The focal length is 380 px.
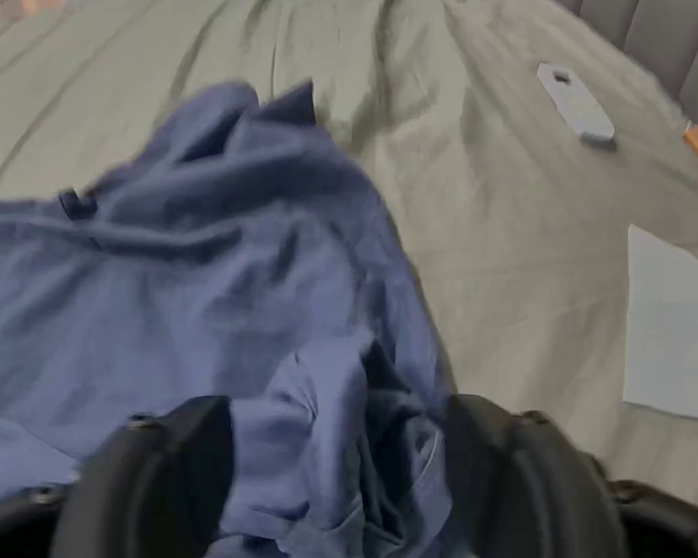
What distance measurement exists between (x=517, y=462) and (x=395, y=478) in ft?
0.344

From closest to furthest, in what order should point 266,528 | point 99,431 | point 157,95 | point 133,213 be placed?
point 266,528
point 99,431
point 133,213
point 157,95

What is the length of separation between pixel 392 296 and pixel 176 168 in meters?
0.159

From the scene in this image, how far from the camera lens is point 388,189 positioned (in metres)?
0.257

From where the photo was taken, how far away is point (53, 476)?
0.138m

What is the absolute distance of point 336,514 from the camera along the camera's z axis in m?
0.127

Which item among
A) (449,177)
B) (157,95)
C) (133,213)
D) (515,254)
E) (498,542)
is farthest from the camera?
(157,95)

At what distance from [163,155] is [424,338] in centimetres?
21.5

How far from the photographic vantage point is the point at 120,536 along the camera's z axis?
4.9 cm

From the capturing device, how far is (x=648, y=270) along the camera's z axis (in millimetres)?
235

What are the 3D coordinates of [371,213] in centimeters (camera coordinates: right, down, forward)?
(1.4, -4.1, 23.6)

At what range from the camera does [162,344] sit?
18.5cm

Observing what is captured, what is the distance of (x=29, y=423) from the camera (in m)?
0.149

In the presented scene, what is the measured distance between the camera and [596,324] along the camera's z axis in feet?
0.690

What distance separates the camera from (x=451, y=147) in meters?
0.288

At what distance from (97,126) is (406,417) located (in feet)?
1.130

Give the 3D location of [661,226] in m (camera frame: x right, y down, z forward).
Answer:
(0.278, -0.038, 0.263)

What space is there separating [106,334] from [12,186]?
0.630 ft

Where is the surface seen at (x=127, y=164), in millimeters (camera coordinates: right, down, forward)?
(-169, -84, 250)

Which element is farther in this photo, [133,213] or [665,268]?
[665,268]

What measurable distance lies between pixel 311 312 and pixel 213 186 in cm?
9.8

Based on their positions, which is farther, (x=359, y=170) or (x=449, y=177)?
(x=449, y=177)
